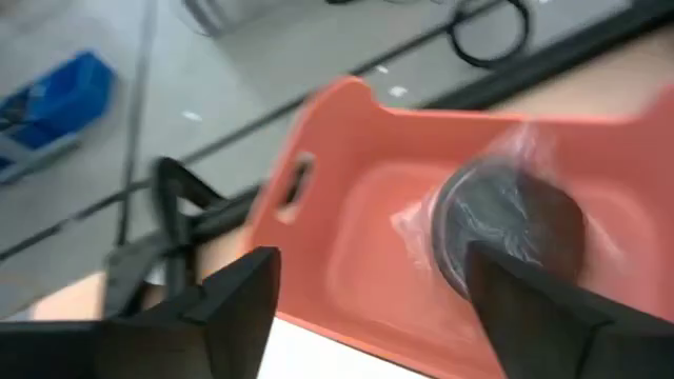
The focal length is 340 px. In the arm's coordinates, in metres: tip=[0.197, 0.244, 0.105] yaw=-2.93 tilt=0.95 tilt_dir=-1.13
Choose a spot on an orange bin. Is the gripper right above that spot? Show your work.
Orange bin: pixel (359, 295)
Where the gripper would land: (415, 323)
Gap right in the picture ~ -0.033 m
Gap up in the picture ~ 0.020 m
Picture right, in the arm's axes = (cos(yaw), sin(yaw)) = (cos(-2.93), sin(-2.93)) = (-0.978, -0.210)
Picture up, in the arm's axes = (-sin(yaw), cos(yaw)) = (0.210, -0.978)
Move = gap right * picture right + gap up * picture up = -0.033 * (-0.978, -0.210) + 0.020 * (0.210, -0.978) = (0.036, -0.013) m
New position = tip + move = (0.197, 0.244) + (0.036, -0.013) = (0.233, 0.231) m
Distance to move = sqrt(0.036**2 + (-0.013)**2) = 0.038 m
Lined up (within 0.02 m)? 0.038 >= 0.02, so no
